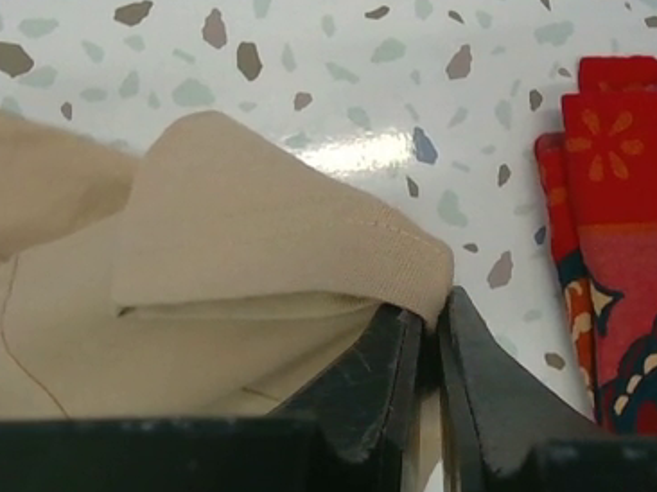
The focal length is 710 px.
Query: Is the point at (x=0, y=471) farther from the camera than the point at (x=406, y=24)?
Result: No.
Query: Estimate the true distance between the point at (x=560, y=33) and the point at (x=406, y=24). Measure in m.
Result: 0.094 m.
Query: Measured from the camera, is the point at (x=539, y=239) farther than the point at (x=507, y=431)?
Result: Yes.
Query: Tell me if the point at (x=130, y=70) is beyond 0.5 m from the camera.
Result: No.
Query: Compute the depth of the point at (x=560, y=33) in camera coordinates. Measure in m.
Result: 0.399 m.
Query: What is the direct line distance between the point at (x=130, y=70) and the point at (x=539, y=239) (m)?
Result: 0.237 m.
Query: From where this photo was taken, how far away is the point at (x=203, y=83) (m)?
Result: 0.373 m.
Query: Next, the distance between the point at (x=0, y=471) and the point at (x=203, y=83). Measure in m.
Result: 0.354 m.
